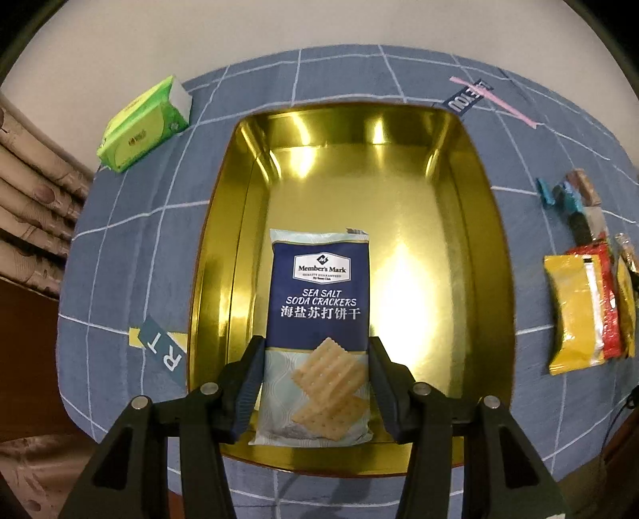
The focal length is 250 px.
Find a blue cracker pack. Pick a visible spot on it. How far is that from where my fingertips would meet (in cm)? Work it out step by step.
Where the fingertips would meet: pixel (314, 338), depth: about 13.1 cm
Blue cracker pack: pixel (320, 278), depth: about 12.4 cm
Forward = object depth - fingertip depth = 12.4 - 13.1 = -0.7 cm
Right of the fingertips: about 0.3 cm
Down from the fingertips: about -3.3 cm
Distance = sqrt(forward^2 + right^2 + down^2) = sqrt((-0.7)^2 + 0.3^2 + (-3.3)^2) = 3.4 cm
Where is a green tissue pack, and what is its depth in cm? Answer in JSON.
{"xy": [158, 114], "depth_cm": 20.4}
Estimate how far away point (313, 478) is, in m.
0.13
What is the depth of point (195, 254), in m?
0.19
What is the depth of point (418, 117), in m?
0.15
